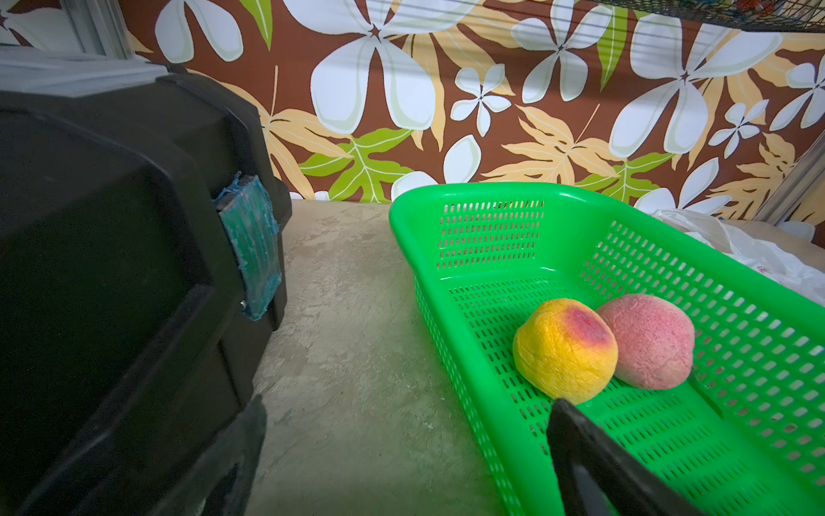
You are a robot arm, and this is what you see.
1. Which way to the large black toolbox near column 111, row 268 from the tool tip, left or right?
I'd say left.
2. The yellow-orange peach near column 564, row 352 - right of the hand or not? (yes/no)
Yes
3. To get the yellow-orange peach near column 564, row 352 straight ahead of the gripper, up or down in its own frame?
Go down.
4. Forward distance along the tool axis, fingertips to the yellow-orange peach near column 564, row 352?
8 cm forward.
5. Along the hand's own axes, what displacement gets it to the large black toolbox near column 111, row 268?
Go 9 cm left, 4 cm up and 2 cm forward.
